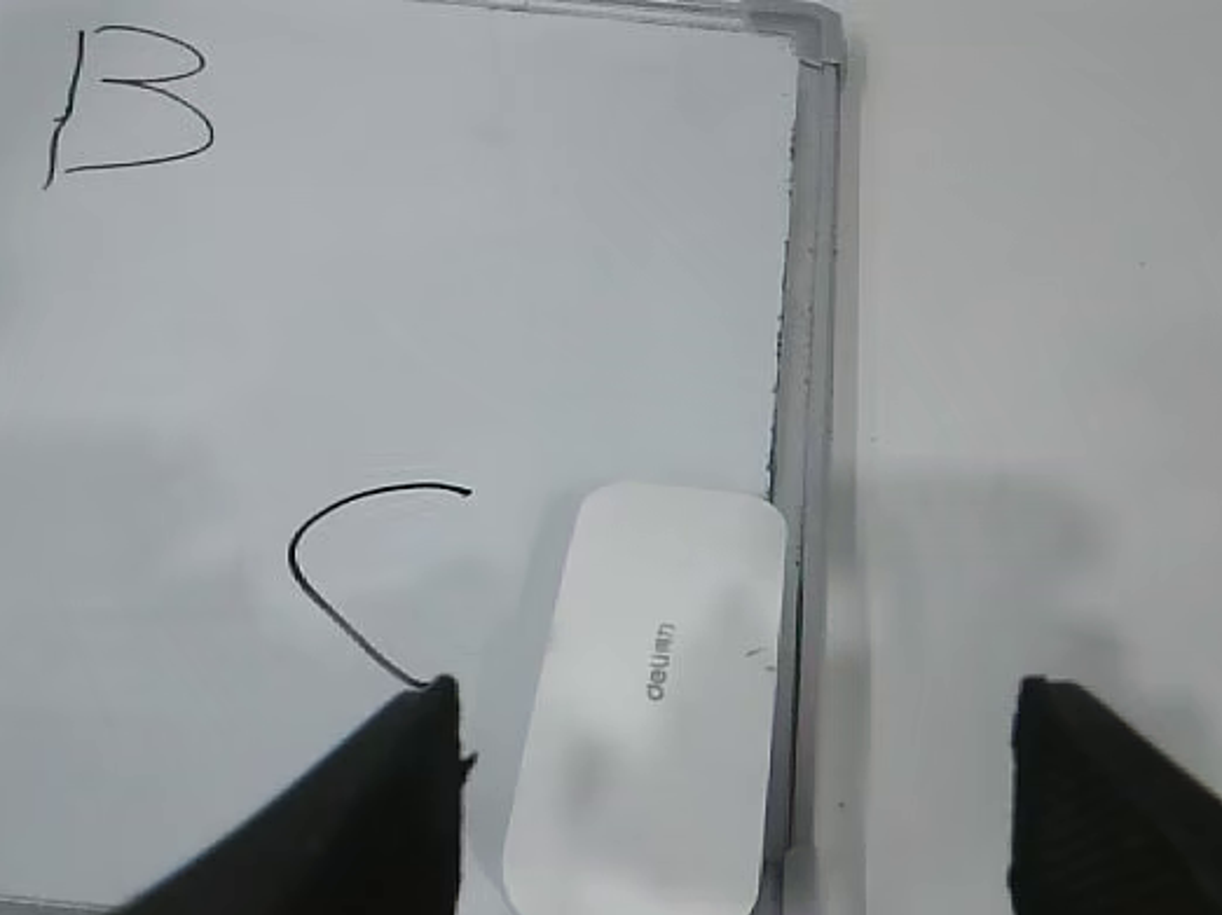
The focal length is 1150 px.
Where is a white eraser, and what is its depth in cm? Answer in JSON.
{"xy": [649, 710], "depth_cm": 28.9}
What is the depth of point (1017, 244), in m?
0.462
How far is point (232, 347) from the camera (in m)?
0.394
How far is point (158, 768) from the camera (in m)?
0.305
